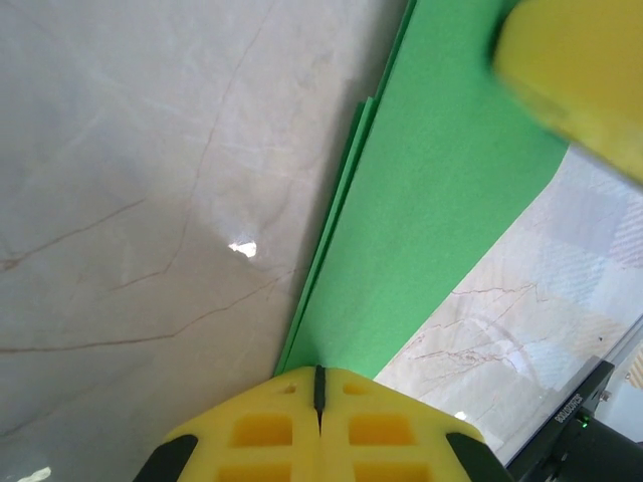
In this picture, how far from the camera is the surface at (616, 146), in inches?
roughly 3.2in
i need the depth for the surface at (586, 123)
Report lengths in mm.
roughly 79mm
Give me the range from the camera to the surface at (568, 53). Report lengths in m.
roughly 0.074m
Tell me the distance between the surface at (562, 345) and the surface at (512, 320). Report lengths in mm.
roughly 110mm
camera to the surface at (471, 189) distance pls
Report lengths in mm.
roughly 105mm
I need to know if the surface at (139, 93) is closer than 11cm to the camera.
yes
